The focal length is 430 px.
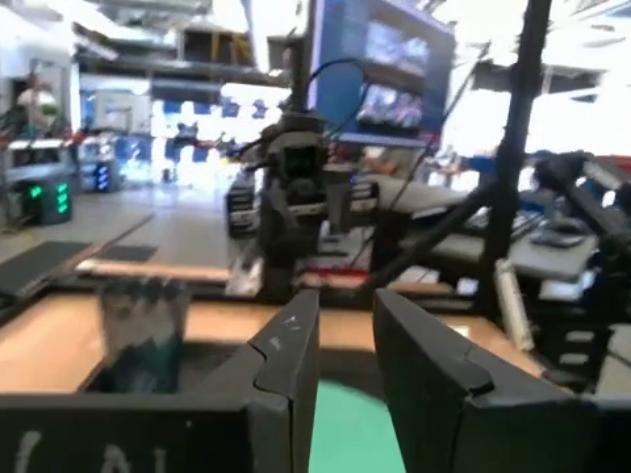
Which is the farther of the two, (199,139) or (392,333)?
(199,139)

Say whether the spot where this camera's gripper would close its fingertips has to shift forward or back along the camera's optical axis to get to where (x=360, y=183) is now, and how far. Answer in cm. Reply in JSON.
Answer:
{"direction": "forward", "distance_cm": 40.2}

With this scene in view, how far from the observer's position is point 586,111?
445.8cm

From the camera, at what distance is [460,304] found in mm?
751

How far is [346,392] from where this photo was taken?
1.483 feet

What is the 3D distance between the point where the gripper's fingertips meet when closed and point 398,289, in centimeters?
68.9

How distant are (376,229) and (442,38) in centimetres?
70.4

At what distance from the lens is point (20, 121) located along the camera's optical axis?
4408 mm

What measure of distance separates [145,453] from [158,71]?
5720mm

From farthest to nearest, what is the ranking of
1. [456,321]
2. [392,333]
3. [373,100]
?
1. [373,100]
2. [456,321]
3. [392,333]

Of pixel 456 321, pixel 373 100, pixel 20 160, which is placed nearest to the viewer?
pixel 456 321

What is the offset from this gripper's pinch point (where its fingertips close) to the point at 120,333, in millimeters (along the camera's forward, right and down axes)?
(283, -191, 71)

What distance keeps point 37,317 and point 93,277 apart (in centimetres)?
12.7

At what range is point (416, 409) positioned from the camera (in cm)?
7.5

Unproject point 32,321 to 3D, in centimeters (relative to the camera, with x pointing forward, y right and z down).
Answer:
(55.9, -38.3, 11.5)

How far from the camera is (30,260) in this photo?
10.166ft

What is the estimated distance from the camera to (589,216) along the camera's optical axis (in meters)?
0.779

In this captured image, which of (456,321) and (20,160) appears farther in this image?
(20,160)

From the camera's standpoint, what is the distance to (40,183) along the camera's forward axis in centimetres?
409.7

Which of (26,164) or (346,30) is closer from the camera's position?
(346,30)

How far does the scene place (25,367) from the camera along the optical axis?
1.500ft

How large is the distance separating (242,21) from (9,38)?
242.0cm

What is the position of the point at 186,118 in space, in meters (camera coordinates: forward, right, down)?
(5.216, -1.601, -1.454)

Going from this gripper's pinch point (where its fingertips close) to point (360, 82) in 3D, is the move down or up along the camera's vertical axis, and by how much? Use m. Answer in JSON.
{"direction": "up", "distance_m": 0.411}

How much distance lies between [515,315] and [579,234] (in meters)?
0.341

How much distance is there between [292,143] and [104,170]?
5499 millimetres

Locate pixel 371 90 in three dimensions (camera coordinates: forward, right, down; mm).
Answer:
(1126, 146, -385)
